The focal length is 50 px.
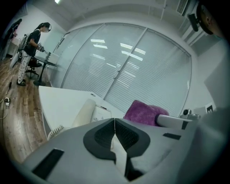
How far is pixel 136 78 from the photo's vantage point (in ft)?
2.13

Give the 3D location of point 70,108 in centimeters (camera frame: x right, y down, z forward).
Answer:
(-22.8, 8.9, 23.2)

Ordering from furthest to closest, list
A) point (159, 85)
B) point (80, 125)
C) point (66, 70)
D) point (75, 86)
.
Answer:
point (66, 70) > point (75, 86) > point (159, 85) > point (80, 125)

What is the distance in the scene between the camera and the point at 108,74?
72.7 centimetres

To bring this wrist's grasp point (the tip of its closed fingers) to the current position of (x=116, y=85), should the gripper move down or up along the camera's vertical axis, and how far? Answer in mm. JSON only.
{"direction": "up", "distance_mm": 121}

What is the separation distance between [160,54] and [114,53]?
703mm

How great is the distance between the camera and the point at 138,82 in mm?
645

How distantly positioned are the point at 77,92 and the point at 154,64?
980mm

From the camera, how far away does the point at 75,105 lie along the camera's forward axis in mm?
275

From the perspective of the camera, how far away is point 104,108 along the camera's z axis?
0.31 meters

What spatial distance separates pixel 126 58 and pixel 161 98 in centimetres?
69.5

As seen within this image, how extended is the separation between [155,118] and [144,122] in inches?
1.02

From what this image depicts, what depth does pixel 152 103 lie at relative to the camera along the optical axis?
23.21 inches

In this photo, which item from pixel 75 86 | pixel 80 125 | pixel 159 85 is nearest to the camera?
pixel 80 125

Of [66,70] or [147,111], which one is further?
[66,70]

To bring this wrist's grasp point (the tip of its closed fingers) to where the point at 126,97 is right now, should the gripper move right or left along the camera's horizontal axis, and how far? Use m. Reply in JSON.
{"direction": "right", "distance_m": 0.142}

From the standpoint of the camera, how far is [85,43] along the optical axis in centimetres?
90.9

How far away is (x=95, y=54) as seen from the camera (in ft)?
2.66

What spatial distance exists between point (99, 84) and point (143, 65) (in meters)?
0.65

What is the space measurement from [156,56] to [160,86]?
46.3 cm

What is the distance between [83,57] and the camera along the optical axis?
34.31 inches

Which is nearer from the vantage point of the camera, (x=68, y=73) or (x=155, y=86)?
(x=155, y=86)

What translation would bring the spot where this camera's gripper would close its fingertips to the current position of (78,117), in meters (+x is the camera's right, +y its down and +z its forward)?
(-0.129, 0.033, 0.041)

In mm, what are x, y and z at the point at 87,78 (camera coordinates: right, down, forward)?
(-424, -208, 805)

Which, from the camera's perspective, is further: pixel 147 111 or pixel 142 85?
pixel 142 85

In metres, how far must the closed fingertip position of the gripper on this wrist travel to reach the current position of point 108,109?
0.23

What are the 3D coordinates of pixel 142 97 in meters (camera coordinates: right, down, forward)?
(0.336, 0.073, 0.624)
